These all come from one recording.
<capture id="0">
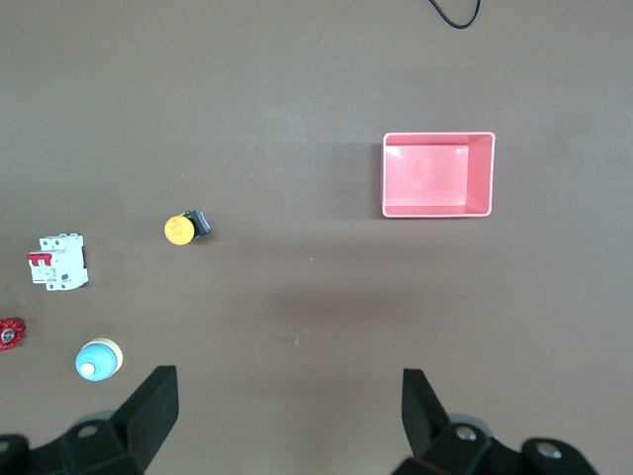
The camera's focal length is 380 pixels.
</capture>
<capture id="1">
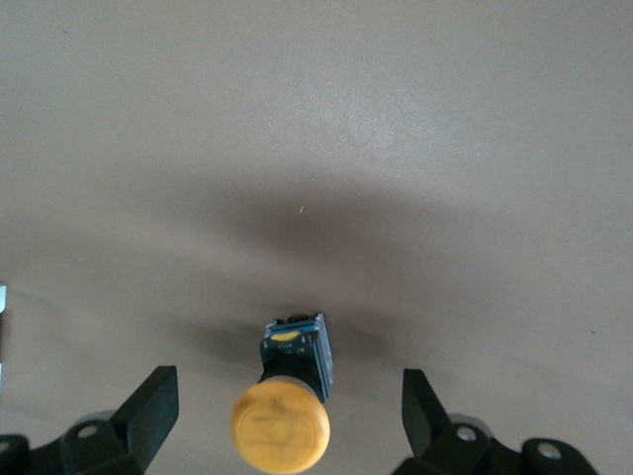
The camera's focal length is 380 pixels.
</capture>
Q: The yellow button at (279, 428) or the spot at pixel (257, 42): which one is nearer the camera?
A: yellow button at (279, 428)
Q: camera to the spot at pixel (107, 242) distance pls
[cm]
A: 21.5
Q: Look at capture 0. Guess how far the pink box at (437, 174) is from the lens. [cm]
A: 56.8
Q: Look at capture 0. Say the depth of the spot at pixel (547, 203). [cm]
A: 57.4
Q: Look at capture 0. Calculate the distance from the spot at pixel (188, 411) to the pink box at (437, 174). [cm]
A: 54.8
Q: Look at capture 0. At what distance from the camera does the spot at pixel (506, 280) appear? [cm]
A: 59.2
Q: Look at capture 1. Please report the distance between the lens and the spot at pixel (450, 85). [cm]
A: 19.0
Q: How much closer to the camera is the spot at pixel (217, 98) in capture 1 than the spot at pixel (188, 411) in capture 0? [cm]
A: 42.9
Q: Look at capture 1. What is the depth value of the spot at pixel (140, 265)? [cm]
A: 21.7
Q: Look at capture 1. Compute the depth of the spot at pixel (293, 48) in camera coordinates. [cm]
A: 19.1
